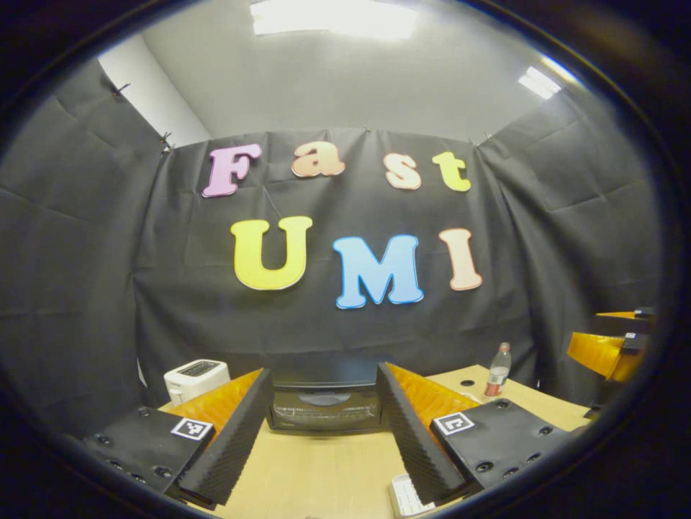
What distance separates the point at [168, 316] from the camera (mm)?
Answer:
756 mm
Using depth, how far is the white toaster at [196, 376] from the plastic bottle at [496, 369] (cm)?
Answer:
94.3 cm
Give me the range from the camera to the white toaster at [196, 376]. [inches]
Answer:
19.0 in
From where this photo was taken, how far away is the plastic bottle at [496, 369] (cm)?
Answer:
55.8 cm
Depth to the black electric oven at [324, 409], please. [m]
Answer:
0.447 m
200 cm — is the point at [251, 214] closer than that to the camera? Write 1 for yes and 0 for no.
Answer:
1
